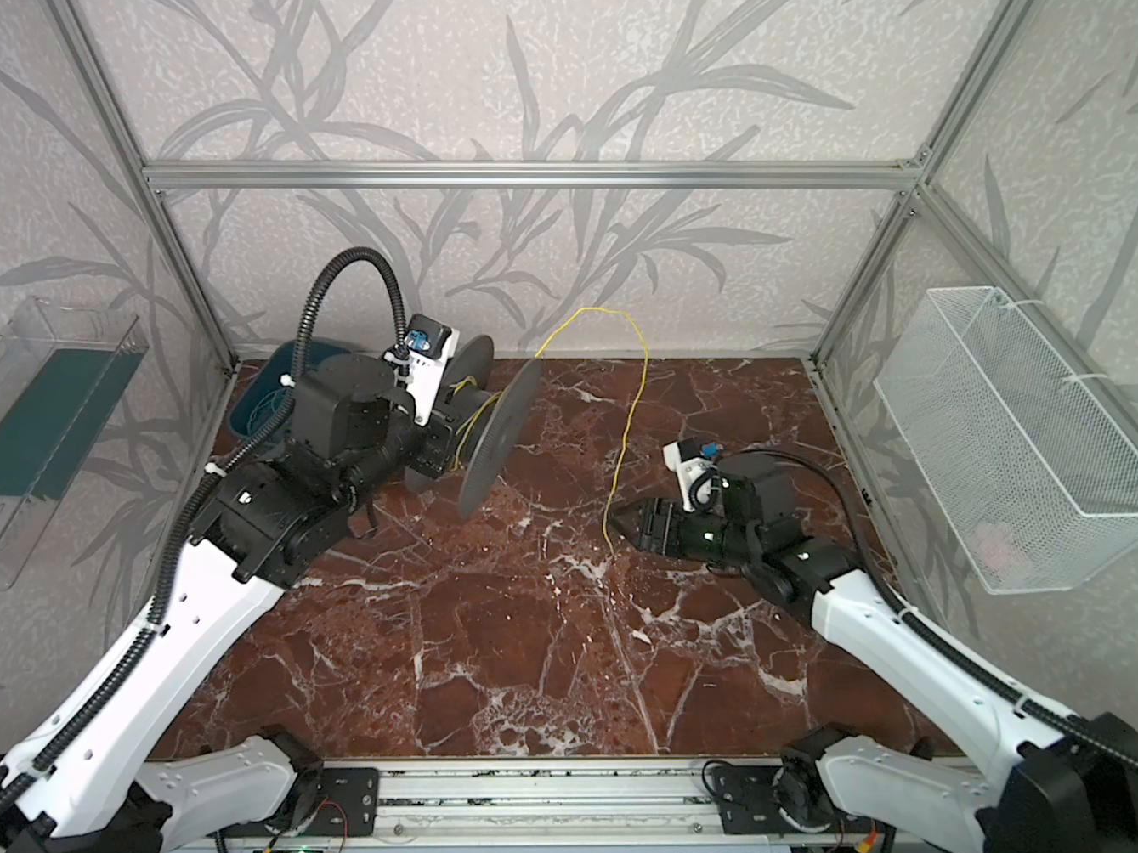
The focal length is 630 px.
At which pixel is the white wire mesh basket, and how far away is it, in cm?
(1031, 480), 64.7 cm
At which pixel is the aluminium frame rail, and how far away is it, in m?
(161, 178), 0.959 m
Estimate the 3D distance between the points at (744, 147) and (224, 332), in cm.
97.9
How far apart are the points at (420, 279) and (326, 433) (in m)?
0.749
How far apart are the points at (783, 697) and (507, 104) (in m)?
0.909
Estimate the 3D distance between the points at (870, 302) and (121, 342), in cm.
119.6
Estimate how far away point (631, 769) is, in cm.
78.9
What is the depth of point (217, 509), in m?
0.439
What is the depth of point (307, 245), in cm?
108.3
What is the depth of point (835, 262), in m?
1.123
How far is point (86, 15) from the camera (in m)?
0.809
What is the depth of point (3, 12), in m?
0.721
